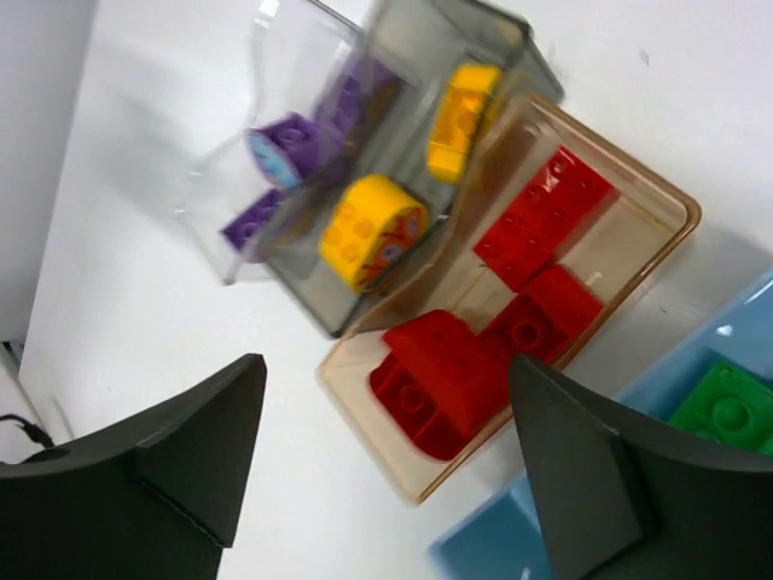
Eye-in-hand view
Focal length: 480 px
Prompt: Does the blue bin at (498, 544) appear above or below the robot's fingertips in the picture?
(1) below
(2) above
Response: 1

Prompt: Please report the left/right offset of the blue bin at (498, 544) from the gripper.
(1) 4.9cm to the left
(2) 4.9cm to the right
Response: 2

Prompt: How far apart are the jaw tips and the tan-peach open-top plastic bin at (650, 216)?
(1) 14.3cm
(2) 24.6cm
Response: 1

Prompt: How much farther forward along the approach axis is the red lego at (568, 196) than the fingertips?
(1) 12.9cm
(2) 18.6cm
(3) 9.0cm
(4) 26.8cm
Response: 3

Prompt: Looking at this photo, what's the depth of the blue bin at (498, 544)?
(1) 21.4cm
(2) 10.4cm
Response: 1

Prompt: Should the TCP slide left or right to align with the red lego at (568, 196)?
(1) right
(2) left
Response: 1

